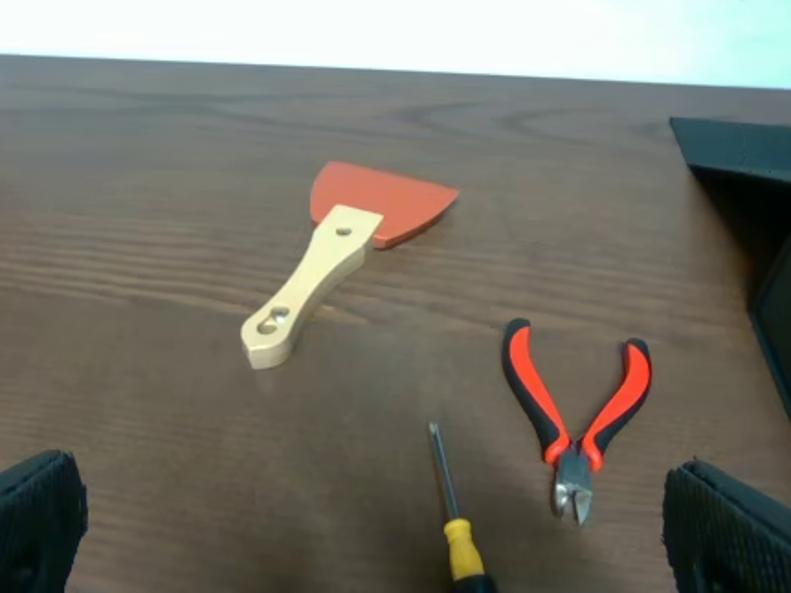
In which direction, leftward or rightward from the camera, would a sideways sweep of the pliers at (575, 458) bring it into contact with the orange scraper at (375, 206)?
leftward
In the camera view, does sliding the pliers at (575, 458) toward the orange scraper at (375, 206) mean moving it left or right?
left
With depth measured from the camera, does `depth(the pliers at (575, 458)) < depth(the orange scraper at (375, 206))` hold?
yes
Would the screwdriver at (468, 560) need a longer hook than the orange scraper at (375, 206) to pull it in to the camera?
no
If each object's y is its pixel distance from the top edge of the image, which is nearer zero, the screwdriver at (468, 560) or the orange scraper at (375, 206)?
the orange scraper
